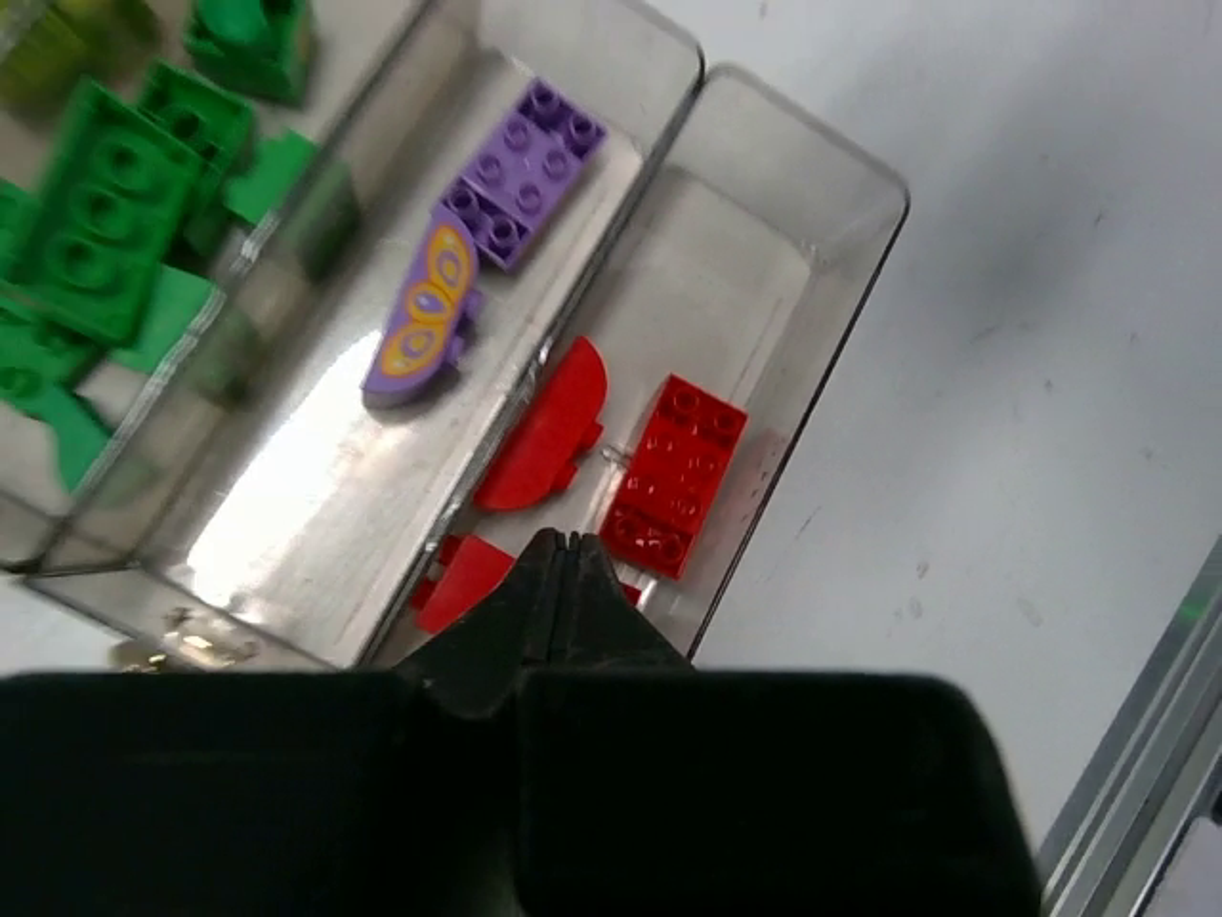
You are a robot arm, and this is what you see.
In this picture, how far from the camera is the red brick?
Approx. 253 mm
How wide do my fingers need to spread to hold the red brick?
Approx. 32 mm
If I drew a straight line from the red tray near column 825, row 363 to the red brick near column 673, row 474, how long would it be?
Approx. 61 mm
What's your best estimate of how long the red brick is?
Approx. 64 mm
